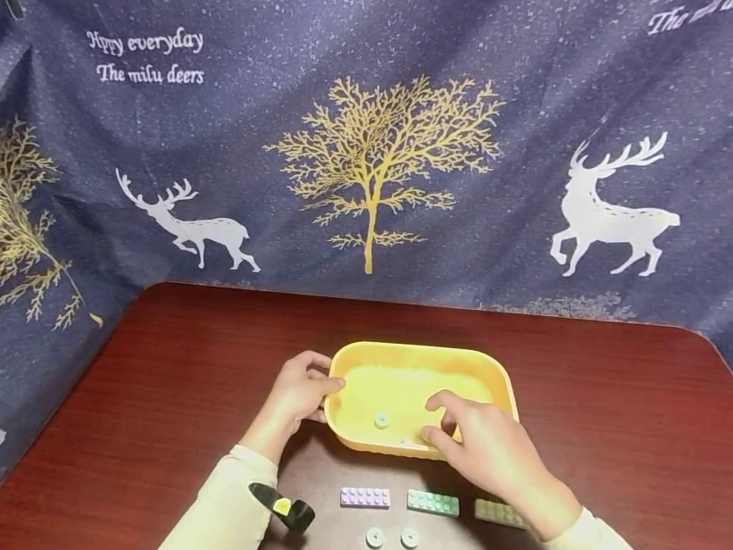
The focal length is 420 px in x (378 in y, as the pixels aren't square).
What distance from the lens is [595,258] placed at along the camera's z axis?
0.662 metres

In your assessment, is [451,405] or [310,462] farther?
[310,462]

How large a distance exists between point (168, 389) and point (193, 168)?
383mm

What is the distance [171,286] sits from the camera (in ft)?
2.671

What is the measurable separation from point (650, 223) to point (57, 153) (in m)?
0.830

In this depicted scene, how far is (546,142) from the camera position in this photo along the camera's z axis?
1.656ft

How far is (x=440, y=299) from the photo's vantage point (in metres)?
0.773

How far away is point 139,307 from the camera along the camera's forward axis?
0.767m

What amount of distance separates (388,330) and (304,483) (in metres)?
0.309

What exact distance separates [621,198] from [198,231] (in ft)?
2.022

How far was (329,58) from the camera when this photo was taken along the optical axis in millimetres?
404

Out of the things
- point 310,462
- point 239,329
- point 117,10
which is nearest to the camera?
point 117,10

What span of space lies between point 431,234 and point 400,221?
53mm

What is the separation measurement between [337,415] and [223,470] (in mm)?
209

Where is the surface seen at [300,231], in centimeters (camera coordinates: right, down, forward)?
(-10.4, -7.5, 64.8)

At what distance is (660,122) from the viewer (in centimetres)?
51.9

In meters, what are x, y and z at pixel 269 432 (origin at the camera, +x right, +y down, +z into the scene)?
(-0.108, 0.195, 0.466)

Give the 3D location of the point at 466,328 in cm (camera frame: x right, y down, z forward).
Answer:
(17.1, 10.2, 75.9)

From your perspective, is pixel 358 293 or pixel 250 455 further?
pixel 358 293

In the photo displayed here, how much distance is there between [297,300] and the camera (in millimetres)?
817

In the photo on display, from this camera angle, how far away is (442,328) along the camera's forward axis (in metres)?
0.757

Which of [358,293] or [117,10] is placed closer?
[117,10]

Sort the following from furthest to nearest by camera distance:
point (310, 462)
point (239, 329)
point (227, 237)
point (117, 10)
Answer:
1. point (239, 329)
2. point (227, 237)
3. point (310, 462)
4. point (117, 10)
